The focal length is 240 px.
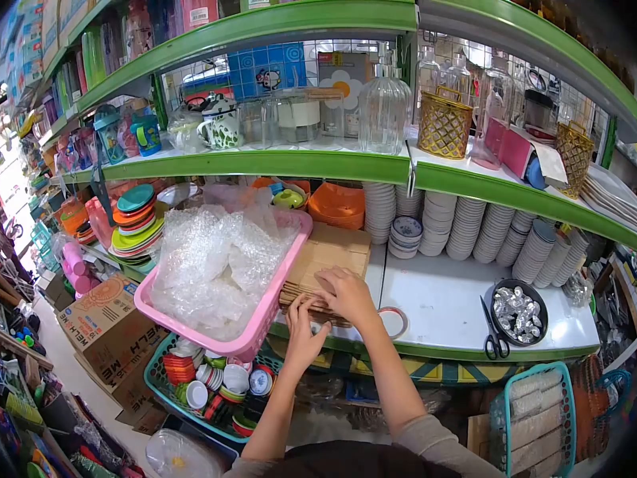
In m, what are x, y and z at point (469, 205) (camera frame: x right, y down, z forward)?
(0.401, -0.087, 0.550)

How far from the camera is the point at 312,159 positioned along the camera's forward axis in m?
0.374

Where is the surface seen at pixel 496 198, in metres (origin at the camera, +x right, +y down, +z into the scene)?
(0.319, -0.071, 0.347)

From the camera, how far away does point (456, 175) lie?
330 mm

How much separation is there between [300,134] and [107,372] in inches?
33.18

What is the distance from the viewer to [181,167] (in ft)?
1.409

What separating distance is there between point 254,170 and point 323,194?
0.384 meters

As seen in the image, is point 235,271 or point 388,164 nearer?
point 388,164

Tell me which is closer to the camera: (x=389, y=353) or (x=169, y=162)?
(x=389, y=353)

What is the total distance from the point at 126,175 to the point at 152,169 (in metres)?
0.114

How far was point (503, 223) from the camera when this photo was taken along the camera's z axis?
0.551m

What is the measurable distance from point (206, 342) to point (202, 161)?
0.332m

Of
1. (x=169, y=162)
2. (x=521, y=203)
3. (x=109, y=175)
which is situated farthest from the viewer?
(x=109, y=175)

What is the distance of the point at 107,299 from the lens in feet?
1.848

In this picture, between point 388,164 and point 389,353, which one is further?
point 389,353

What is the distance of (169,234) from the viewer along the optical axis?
505 millimetres

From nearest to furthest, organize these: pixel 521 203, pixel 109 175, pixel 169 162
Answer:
1. pixel 521 203
2. pixel 169 162
3. pixel 109 175

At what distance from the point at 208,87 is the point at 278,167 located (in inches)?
22.31

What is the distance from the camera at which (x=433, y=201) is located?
22.86 inches

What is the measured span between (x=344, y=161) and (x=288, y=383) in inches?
14.78

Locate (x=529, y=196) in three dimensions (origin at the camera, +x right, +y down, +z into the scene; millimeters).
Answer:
(384, -75, 313)

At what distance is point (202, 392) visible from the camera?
59.5 centimetres

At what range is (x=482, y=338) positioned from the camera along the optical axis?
1.498 feet
